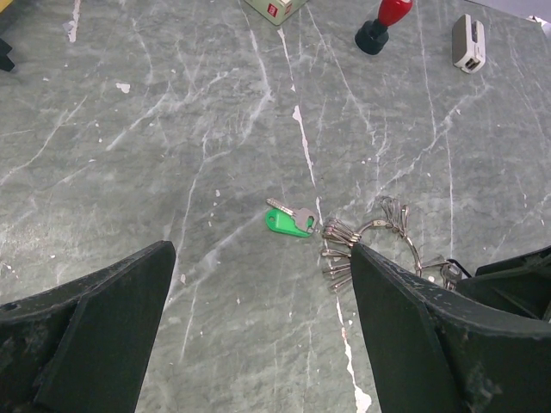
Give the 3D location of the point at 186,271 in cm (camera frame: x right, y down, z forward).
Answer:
(-7.2, 5.1, 27.5)

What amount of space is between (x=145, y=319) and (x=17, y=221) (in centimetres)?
19.1

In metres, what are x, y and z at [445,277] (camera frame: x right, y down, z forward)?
(0.183, 0.074, 0.359)

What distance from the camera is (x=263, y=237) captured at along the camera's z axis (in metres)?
0.309

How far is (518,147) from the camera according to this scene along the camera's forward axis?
49.8 centimetres

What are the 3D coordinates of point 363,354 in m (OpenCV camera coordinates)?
(0.079, 0.129, 0.299)

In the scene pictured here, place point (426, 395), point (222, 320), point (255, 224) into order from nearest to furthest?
point (426, 395)
point (222, 320)
point (255, 224)

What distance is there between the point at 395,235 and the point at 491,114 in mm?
300

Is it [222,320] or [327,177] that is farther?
[327,177]

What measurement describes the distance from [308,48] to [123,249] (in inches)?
12.78

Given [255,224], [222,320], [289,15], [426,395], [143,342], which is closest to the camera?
[426,395]

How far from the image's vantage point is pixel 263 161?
0.339m

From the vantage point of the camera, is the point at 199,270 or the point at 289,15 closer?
the point at 199,270

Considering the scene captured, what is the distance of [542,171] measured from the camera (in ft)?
1.626

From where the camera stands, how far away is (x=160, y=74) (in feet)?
1.099

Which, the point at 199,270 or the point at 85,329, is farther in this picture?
the point at 199,270

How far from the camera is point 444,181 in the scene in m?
0.416

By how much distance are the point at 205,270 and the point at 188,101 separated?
0.554ft

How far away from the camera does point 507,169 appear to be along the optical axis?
0.468m

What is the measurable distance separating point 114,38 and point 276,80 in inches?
6.75

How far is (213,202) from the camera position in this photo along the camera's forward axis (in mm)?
305

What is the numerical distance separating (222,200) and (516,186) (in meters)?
0.414

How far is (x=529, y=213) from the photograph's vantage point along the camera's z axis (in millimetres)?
449
